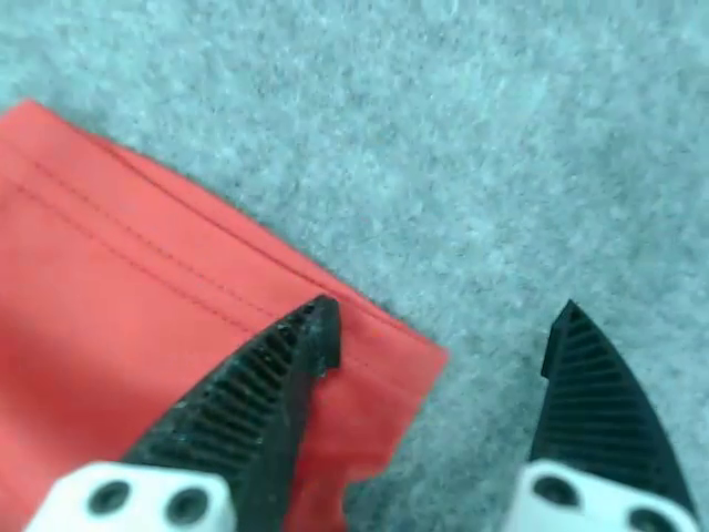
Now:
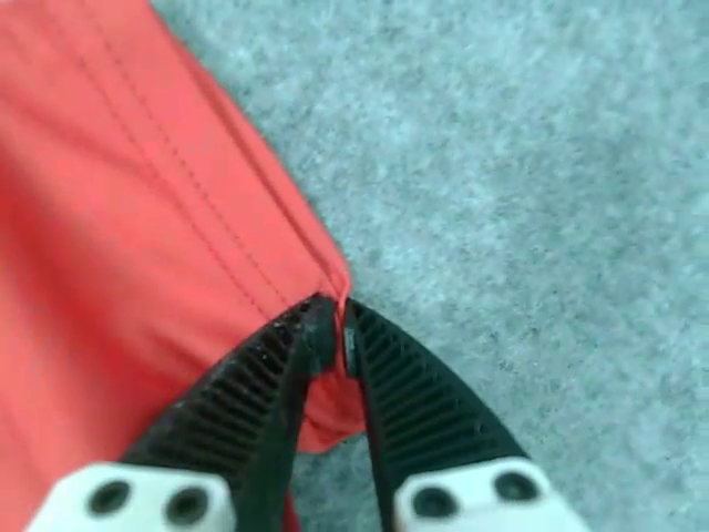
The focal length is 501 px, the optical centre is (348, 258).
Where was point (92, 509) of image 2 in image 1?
on the gripper
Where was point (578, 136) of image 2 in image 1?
[563, 149]
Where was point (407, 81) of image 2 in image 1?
[383, 138]
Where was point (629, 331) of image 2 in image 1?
[668, 327]
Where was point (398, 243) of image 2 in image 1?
[408, 288]
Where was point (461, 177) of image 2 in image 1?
[454, 215]
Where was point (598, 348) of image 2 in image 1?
[639, 349]
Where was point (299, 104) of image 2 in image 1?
[287, 183]
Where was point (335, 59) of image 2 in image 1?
[310, 135]
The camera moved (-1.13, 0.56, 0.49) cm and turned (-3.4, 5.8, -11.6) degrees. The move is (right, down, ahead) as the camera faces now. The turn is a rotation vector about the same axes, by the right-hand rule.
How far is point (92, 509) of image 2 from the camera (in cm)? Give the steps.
Same point in image 1: it moves with the camera, so can't triangulate
Depth: about 7.2 cm
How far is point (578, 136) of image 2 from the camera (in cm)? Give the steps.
Same point in image 1: (563, 149)
Lens distortion: small
Corrected for the turn = (563, 149) rotated by (3.4, -5.8, 11.6) degrees = (527, 162)
Shift in x = 527 - 578 = -51 px
Pixels from centre = 527 - 348 = 179 px
Depth = (focal length * move right - pixels from centre * move ahead) / shift = (501 * (-1.13) - 179 * 0.49) / (-51) = (-566.13 - 87.71) / (-51) = -653.84 / (-51) = 12.8 cm
